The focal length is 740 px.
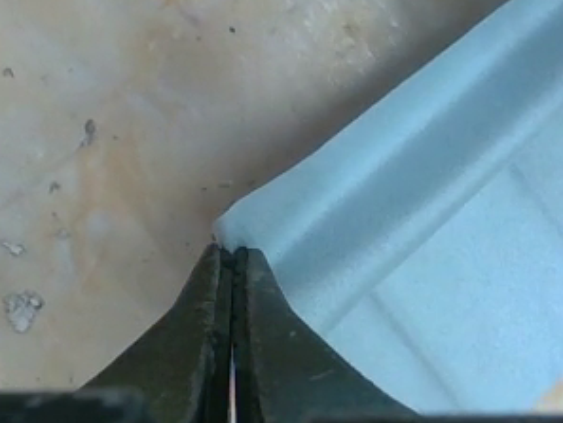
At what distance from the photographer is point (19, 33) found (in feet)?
0.537

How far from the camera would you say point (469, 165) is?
0.174 m

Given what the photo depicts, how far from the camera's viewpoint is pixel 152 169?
0.172 meters

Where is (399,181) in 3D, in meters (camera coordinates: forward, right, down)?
(0.168, 0.026, -0.007)

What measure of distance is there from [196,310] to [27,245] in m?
0.075

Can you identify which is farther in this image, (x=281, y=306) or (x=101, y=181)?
(x=101, y=181)

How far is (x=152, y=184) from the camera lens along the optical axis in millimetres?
172

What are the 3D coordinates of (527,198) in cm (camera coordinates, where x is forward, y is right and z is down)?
(19.0, 6.1, -0.4)

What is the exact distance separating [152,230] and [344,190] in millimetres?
47

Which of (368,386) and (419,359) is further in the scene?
(419,359)

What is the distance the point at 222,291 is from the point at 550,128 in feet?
0.360

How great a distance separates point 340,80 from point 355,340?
63 mm

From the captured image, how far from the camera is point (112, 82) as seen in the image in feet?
0.553

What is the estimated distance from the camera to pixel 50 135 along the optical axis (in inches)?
6.56

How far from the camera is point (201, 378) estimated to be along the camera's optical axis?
3.35 inches

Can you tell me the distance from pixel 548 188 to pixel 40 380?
0.434ft

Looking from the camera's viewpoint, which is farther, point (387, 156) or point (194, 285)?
point (387, 156)

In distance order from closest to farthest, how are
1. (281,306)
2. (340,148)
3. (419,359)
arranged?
(281,306), (340,148), (419,359)

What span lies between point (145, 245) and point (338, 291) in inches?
1.81

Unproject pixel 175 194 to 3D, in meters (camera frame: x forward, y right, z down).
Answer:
(0.173, -0.025, -0.004)

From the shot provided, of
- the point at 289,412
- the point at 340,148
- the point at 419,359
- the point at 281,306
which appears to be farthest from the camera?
the point at 419,359

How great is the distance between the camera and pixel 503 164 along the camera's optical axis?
18.2 cm

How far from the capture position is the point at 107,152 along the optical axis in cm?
17.0
